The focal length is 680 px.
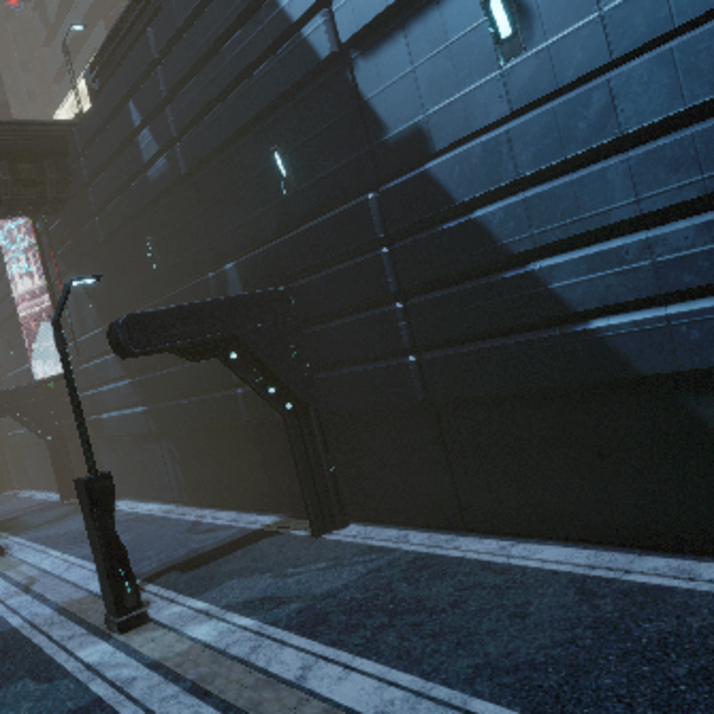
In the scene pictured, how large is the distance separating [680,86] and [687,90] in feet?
0.29

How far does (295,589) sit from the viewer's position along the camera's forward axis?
1085 centimetres

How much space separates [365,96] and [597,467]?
6.85 meters

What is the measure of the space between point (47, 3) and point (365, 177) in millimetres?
50242

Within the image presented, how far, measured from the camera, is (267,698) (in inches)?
299

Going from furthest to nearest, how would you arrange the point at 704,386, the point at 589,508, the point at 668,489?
the point at 589,508 > the point at 668,489 > the point at 704,386

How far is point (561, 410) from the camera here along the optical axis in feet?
31.6

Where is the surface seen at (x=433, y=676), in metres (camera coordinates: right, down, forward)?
(0.79, 3.33, 7.24)

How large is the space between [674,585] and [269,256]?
9.30 metres

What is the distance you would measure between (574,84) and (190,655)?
901cm

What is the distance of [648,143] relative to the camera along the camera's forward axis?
7.80 meters

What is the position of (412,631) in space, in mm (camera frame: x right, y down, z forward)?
(663, 3326, 8385)

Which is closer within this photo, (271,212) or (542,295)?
(542,295)

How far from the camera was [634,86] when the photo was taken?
772 cm

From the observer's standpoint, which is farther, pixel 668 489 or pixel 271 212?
pixel 271 212

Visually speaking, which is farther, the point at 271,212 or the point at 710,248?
the point at 271,212

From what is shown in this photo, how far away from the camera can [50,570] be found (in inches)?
642

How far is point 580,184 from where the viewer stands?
8.46m

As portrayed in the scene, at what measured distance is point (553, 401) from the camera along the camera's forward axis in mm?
9706

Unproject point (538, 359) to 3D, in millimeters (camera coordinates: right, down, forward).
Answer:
(2490, 16, 9481)

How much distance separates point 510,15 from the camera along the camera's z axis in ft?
29.0

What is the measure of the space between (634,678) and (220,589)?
732cm

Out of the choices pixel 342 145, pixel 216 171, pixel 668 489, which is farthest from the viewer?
pixel 216 171
